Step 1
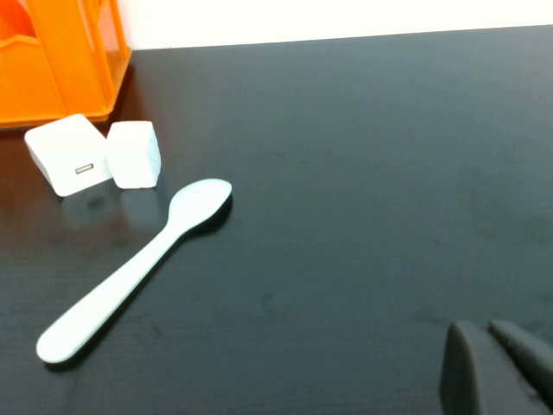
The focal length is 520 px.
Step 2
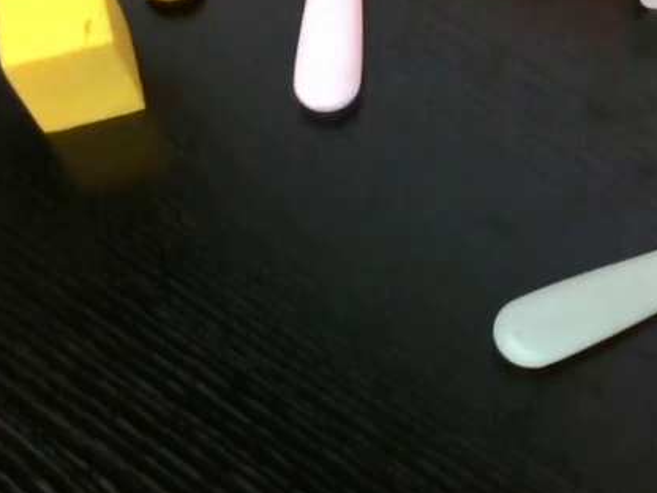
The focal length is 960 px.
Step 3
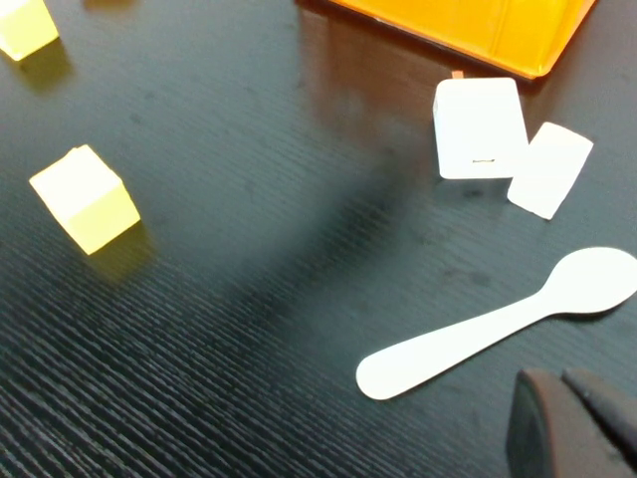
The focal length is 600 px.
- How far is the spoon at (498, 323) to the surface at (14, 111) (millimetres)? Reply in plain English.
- They're about 329 mm apart.
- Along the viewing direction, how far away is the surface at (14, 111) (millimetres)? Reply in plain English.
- Somewhere near 398 mm.
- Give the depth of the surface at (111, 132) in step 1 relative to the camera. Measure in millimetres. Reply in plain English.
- It's about 363 mm away.
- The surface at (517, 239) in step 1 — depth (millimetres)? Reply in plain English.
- Close to 320 mm.
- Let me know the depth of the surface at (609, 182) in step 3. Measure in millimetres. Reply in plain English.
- 358 mm, roughly.
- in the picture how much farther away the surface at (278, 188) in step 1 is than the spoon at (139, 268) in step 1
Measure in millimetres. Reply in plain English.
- Depth difference is 57 mm.
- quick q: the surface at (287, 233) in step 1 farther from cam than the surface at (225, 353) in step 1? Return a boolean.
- True
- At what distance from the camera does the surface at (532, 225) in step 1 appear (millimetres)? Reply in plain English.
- It's about 328 mm away.
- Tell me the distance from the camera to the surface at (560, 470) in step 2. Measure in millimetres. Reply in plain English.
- It's 268 mm away.
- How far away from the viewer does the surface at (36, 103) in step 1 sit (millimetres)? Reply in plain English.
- 431 mm.
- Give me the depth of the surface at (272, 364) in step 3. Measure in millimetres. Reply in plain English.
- About 304 mm from the camera.
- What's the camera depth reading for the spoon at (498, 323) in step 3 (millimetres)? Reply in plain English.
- The camera is 310 mm from the spoon at (498, 323) in step 3.
